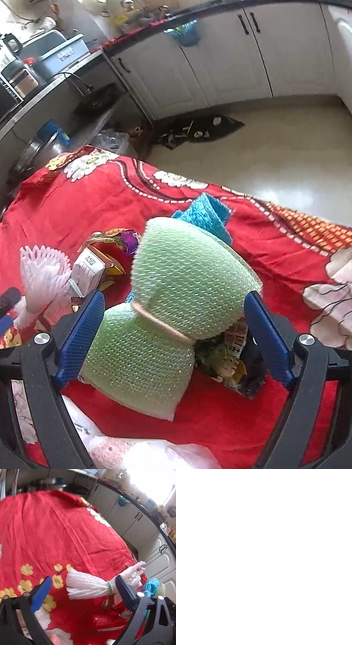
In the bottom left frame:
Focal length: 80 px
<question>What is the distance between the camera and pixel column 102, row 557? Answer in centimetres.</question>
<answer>19.8</answer>
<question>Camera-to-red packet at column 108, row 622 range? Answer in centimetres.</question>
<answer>10.1</answer>
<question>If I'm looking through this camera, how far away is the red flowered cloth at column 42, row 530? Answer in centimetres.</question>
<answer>16.5</answer>
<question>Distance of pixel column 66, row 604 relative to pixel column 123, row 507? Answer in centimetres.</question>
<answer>137.5</answer>
